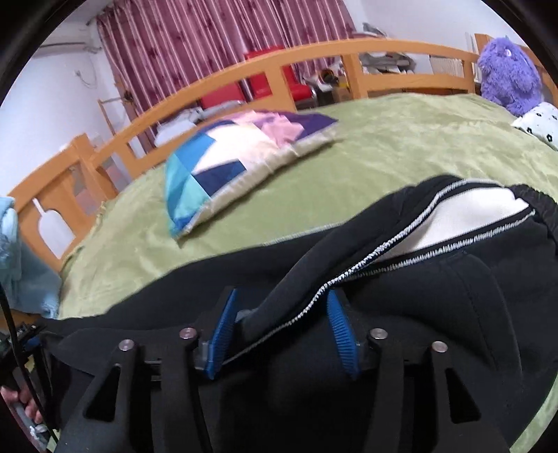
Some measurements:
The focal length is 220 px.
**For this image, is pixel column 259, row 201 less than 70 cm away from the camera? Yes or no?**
yes

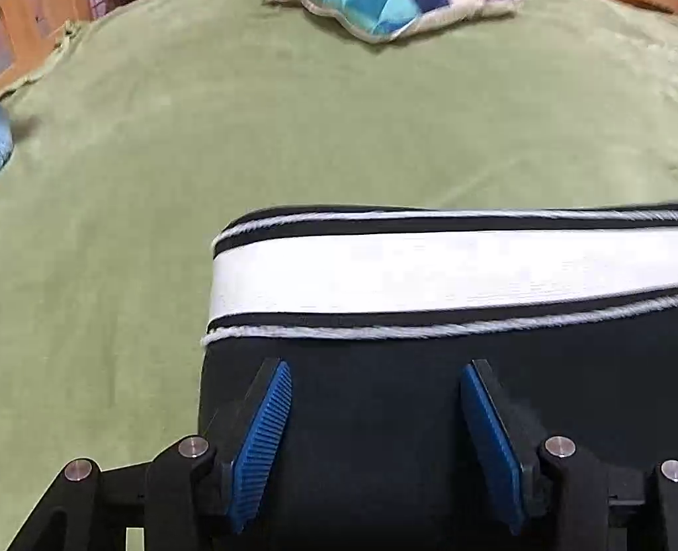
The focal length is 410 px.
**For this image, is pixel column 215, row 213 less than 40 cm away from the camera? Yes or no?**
yes

